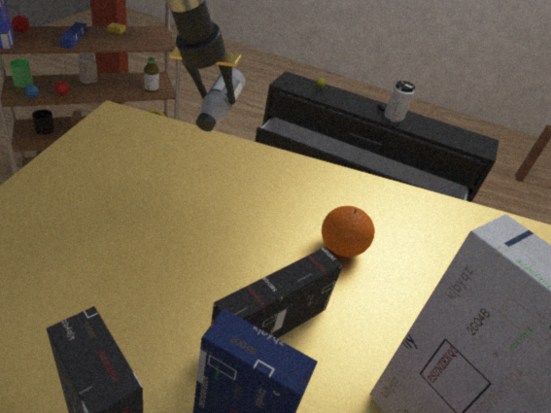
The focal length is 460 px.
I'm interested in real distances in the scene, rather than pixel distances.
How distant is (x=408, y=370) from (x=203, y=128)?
0.452 m

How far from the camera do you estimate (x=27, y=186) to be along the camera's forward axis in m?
0.748

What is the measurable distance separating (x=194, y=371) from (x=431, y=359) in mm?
271

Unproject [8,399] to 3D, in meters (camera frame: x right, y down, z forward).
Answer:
(-0.299, 0.217, 0.490)

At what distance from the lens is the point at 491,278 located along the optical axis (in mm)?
398

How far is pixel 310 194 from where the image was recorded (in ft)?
2.827

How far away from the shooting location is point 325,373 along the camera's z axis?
592mm

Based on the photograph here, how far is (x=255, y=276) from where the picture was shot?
69.0cm

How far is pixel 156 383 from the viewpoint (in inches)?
21.19

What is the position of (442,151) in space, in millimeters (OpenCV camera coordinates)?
(612, -206, 1763)

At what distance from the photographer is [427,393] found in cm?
49.8

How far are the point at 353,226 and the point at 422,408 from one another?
0.271m

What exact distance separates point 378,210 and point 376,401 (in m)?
0.373

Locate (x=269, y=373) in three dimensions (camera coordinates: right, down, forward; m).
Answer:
(-0.006, 0.138, 0.383)

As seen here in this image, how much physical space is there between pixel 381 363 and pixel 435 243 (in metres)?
0.280

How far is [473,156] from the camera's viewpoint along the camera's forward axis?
174.2cm

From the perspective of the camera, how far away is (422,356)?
19.23 inches
